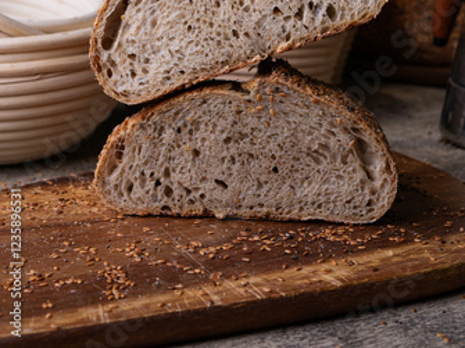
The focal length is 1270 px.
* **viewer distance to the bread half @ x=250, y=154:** 0.83 metres
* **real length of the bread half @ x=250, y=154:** 0.19 metres
